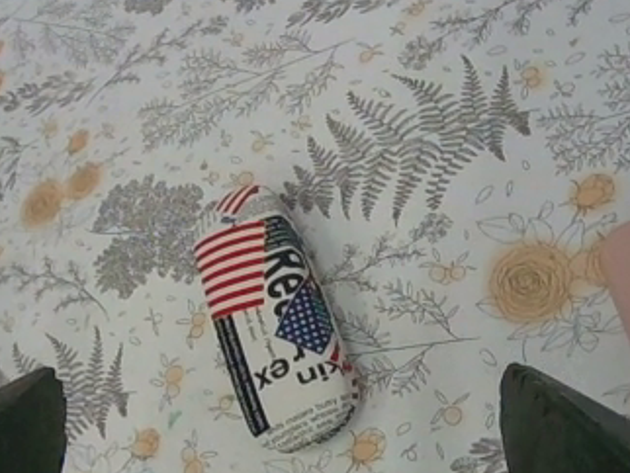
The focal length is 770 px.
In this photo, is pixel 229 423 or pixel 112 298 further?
pixel 112 298

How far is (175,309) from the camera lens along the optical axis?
1.564 feet

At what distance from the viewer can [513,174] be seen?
0.417 m

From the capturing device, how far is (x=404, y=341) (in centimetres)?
40.4

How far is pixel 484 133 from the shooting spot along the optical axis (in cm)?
43.4

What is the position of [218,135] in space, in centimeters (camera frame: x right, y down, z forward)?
(-6.6, -6.7, 52.2)

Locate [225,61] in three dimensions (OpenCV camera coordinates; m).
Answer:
(-0.063, -0.122, 0.546)

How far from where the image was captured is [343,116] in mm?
482

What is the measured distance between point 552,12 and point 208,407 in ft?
0.982

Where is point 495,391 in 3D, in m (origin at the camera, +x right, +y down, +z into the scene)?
(0.088, 0.076, 0.372)

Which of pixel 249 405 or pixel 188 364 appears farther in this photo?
pixel 188 364

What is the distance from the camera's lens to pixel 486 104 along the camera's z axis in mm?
441

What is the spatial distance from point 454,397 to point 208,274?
152mm

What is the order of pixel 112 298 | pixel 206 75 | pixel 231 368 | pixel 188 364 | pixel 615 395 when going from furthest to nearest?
pixel 206 75 > pixel 112 298 > pixel 188 364 > pixel 231 368 > pixel 615 395

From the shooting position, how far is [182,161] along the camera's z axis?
0.525m

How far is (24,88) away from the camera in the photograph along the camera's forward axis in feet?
2.097

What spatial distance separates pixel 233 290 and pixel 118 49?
11.08 inches

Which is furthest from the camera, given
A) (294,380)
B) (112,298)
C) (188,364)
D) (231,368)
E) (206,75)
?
(206,75)

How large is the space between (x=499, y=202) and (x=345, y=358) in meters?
0.118

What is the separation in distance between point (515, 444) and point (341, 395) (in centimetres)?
23.6

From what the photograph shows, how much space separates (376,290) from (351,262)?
24 millimetres

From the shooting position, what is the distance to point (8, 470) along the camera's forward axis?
0.376 feet

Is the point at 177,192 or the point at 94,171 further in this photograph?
the point at 94,171
